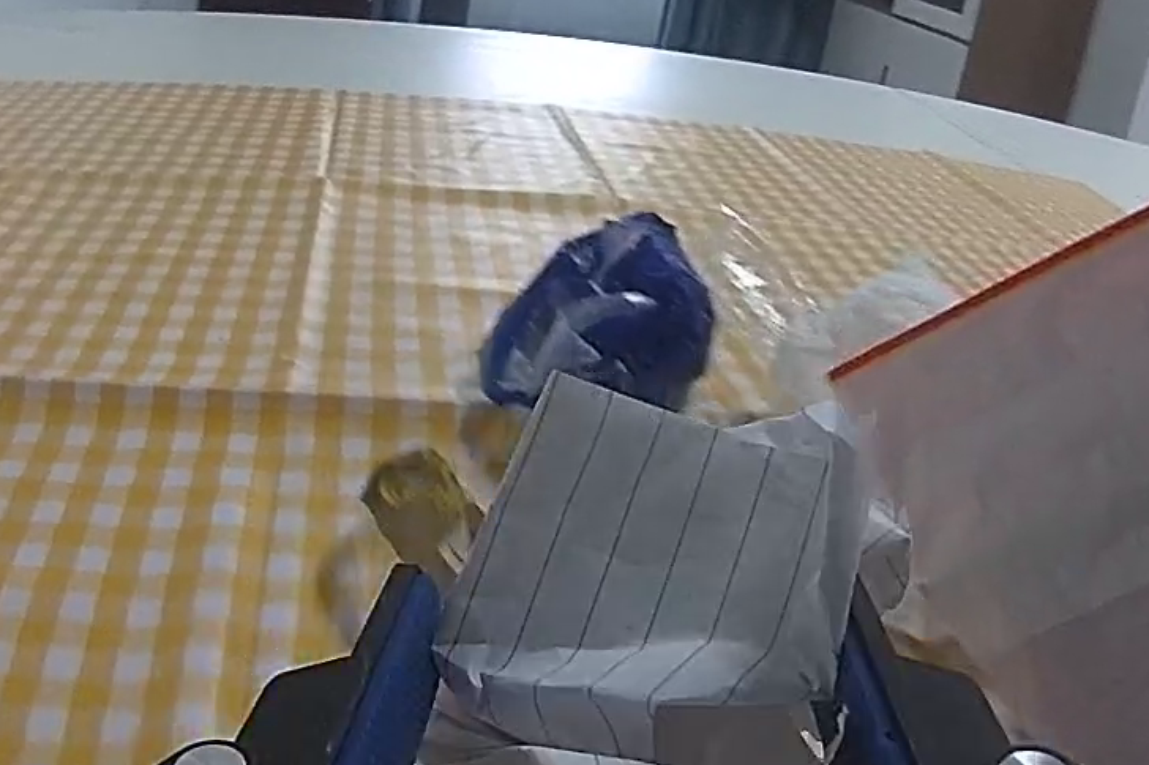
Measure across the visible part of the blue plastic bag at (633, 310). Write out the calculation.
Physical span ≈ 8.8 cm
Edge pixels: (498, 312), (715, 310)
Apparent span = √((715 - 498)² + (312 - 310)²) = 217 px
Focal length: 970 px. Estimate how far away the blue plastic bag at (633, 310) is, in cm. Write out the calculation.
Distance from the camera = focal length × physical span / apparent span = 970 × 8.8 / 217 = 39.3 cm
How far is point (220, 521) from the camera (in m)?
0.298
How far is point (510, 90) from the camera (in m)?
0.887
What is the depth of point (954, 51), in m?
2.517
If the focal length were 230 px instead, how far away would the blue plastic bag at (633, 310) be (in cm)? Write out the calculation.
Distance from the camera = focal length × physical span / apparent span = 230 × 8.8 / 217 = 9.3 cm
